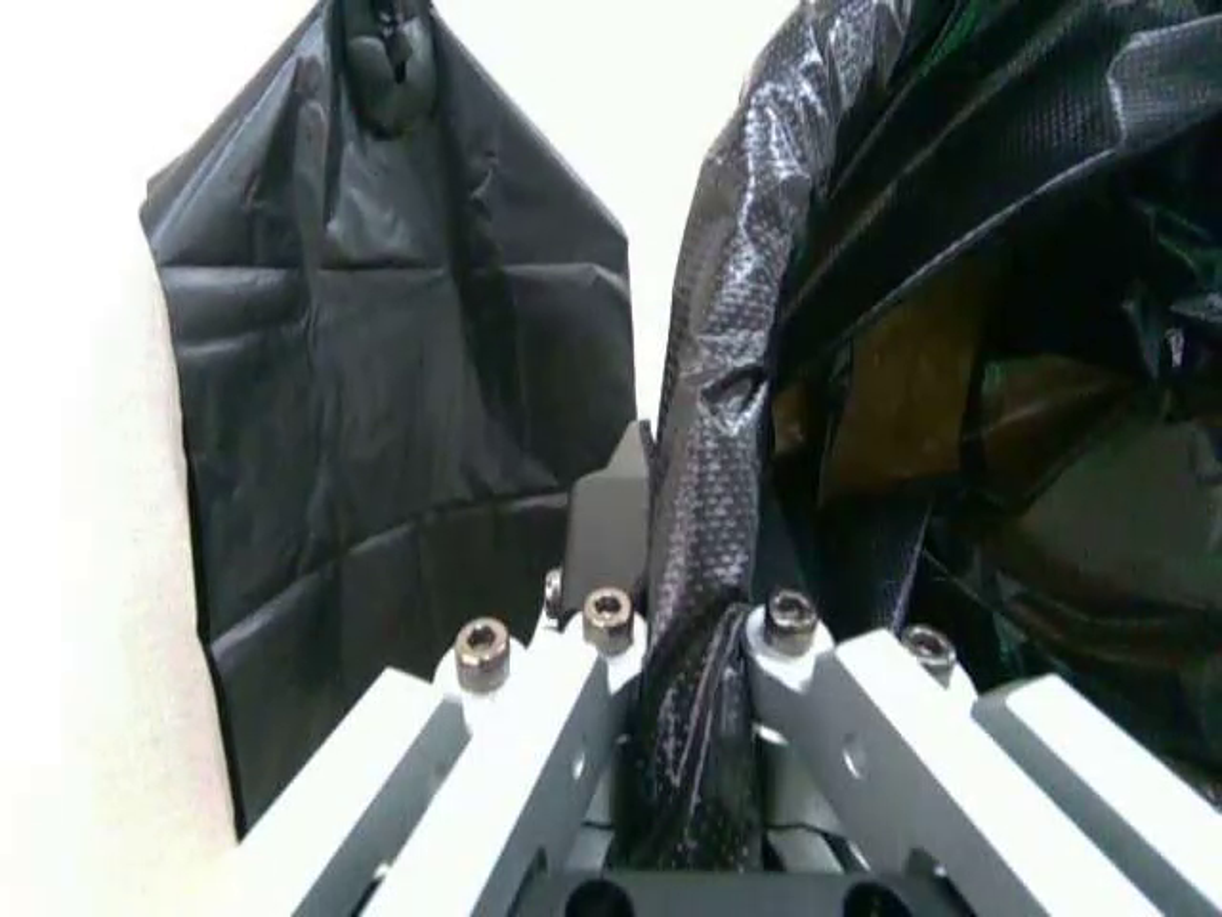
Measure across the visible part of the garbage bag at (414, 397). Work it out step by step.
Real span ≈ 25.0 cm
Edge pixels: (183, 429), (632, 368)
Span in the image = √((632 - 183)² + (429 - 368)²) = 453 px
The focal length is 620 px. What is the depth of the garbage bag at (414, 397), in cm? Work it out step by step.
Depth = focal length × real span / span in the image = 620 × 25.0 / 453 = 34.2 cm
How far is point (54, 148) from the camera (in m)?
0.28
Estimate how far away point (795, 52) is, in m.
0.11
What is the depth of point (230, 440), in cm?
28.9
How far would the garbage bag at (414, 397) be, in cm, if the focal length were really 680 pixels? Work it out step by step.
Depth = focal length × real span / span in the image = 680 × 25.0 / 453 = 37.5 cm
